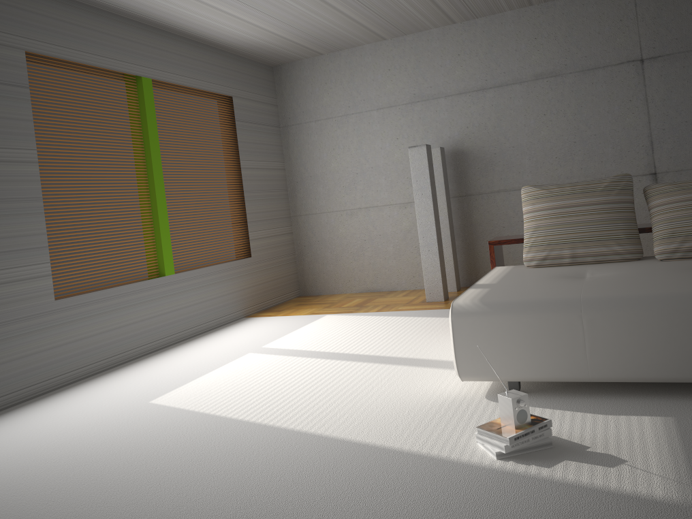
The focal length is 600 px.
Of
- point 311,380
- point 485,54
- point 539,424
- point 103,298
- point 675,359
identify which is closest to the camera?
point 539,424

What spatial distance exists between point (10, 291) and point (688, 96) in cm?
651

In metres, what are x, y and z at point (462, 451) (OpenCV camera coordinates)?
(0.51, 0.83, 2.68)

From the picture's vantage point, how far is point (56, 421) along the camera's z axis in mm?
3847

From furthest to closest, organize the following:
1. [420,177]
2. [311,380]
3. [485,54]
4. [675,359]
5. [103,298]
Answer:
[485,54] > [420,177] > [103,298] > [311,380] > [675,359]

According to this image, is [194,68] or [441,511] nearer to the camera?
[441,511]

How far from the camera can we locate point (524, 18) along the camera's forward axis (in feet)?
21.8

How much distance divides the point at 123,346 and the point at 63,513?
2.86 metres

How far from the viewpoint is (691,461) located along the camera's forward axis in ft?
7.67

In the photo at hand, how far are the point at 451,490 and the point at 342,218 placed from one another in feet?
18.7

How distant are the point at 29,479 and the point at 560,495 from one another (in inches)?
94.5

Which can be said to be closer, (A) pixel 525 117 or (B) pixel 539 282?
(B) pixel 539 282

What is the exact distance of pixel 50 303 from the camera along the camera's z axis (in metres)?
4.63

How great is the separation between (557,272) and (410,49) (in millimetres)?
4208

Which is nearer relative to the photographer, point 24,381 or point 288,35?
point 24,381

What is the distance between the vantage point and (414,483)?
2434mm

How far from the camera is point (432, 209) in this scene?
21.0ft

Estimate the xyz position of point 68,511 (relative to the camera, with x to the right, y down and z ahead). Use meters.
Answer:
(-1.14, 1.03, 2.57)

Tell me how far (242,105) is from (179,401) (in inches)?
170

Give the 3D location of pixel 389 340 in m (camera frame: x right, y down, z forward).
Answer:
(0.36, 0.65, 4.94)

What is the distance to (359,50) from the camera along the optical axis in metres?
7.48

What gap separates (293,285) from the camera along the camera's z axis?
811cm

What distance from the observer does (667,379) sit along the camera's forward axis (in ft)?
9.65
